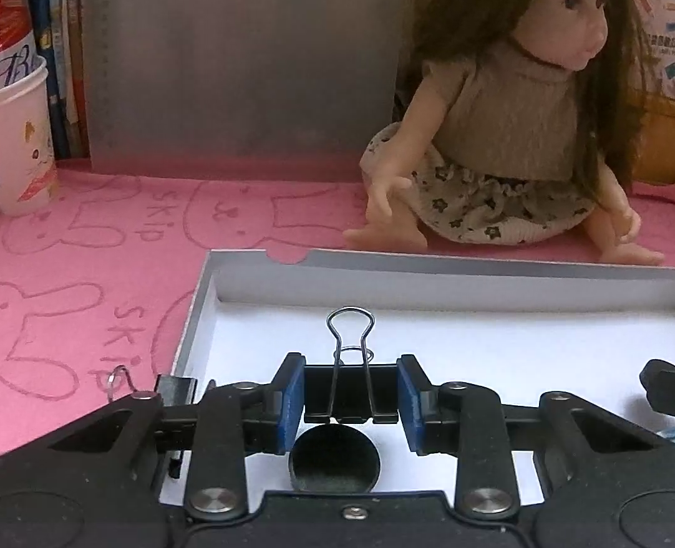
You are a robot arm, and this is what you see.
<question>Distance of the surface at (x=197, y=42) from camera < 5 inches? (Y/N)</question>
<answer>N</answer>
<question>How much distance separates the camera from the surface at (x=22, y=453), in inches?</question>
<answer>2.5 inches</answer>
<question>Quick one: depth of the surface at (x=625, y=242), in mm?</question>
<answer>246 millimeters</answer>
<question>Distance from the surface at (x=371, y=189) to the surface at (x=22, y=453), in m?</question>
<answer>0.209 meters</answer>
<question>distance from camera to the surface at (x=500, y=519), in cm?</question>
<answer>5.7 centimeters</answer>
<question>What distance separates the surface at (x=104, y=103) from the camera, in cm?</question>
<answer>30.0 centimeters</answer>
